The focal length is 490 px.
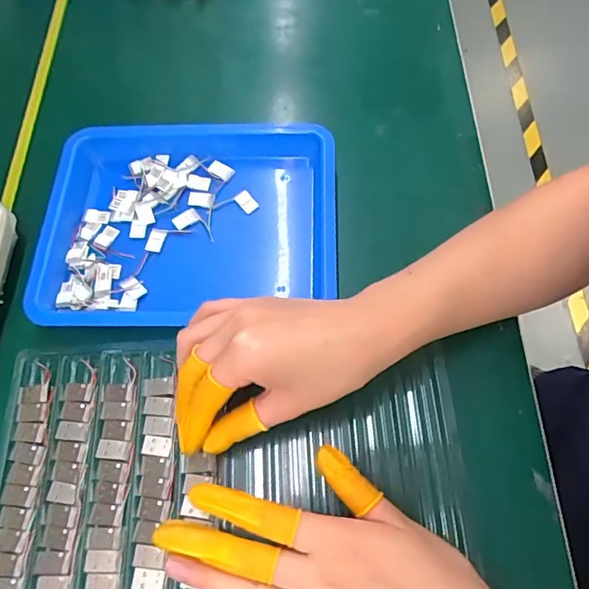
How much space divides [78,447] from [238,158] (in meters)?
0.25

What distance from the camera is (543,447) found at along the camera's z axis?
1.010 ft

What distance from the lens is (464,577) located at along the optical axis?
0.24m

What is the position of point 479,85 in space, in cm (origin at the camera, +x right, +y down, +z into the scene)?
(53.0, -60.0, 141.0)

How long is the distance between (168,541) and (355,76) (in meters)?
0.39

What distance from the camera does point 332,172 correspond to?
385 mm

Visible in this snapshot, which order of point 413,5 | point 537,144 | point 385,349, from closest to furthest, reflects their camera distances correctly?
point 385,349 < point 413,5 < point 537,144

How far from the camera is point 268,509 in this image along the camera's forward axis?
26.2cm

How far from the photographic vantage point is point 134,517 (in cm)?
29.7

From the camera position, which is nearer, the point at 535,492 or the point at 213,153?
the point at 535,492

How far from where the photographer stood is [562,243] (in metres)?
0.32

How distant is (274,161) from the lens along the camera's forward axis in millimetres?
399

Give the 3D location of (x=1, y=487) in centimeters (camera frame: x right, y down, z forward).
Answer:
(-18.4, 12.1, 30.9)

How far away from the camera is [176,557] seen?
0.834 ft

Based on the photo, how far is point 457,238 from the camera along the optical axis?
1.080ft

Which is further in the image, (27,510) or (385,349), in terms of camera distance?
(27,510)

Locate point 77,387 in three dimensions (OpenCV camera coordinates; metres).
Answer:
(-0.146, 0.062, 0.332)

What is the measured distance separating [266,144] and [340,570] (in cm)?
30.3

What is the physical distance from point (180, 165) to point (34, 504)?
0.869ft

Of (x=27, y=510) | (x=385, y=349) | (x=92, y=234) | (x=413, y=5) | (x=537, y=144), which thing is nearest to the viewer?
(x=385, y=349)

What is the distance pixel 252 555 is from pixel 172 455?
84 millimetres

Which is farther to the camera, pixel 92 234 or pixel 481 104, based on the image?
pixel 481 104

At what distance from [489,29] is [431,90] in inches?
53.61
